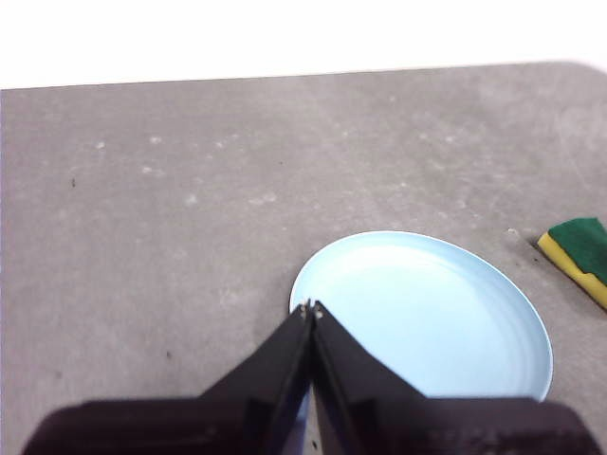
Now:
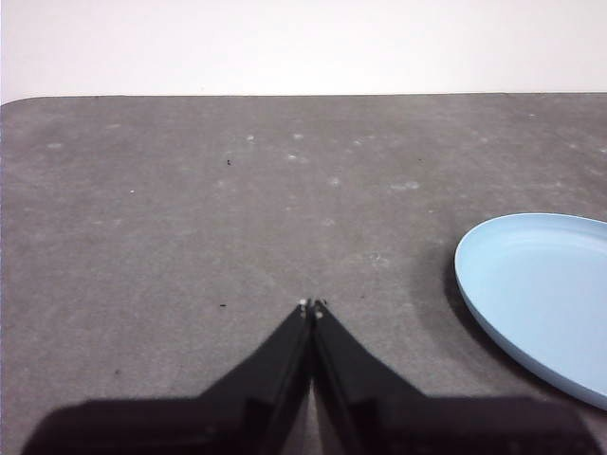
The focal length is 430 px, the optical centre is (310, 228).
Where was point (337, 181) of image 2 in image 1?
[194, 199]
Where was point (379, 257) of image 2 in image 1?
[228, 292]
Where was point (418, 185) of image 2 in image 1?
[276, 196]
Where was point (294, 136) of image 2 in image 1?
[151, 139]
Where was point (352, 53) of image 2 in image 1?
[213, 35]
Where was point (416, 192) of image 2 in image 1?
[273, 206]
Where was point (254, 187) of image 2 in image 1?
[102, 215]
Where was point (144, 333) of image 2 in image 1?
out of view
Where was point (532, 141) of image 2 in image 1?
[388, 133]
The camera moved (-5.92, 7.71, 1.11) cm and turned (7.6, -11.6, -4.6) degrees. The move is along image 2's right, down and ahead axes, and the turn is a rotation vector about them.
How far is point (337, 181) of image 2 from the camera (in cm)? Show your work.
Match in image 1: (194, 199)
Lens distortion: small
Without the rotation = (194, 199) rotated by (-7.6, 11.6, 4.6) degrees = (284, 251)
Shift in y = 251 - 181 = 70 px
Pixels from centre = 251 - 228 = 23 px
Depth = (focal length * move down - pixels from centre * move ahead) / shift = (430 * 7.71 - 23 * 1.11) / 70 = (3315.3 - 25.53) / 70 = 3289.77 / 70 = 47.0 cm
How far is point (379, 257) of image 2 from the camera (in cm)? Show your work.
Match in image 1: (228, 292)
Lens distortion: small
Without the rotation = (228, 292) rotated by (-7.6, 11.6, 4.6) degrees = (308, 347)
Shift in y = 347 - 257 = 90 px
Pixels from centre = 347 - 228 = 119 px
Depth = (focal length * move down - pixels from centre * move ahead) / shift = (430 * 7.71 - 119 * 1.11) / 90 = (3315.3 - 132.09) / 90 = 3183.21 / 90 = 35.4 cm
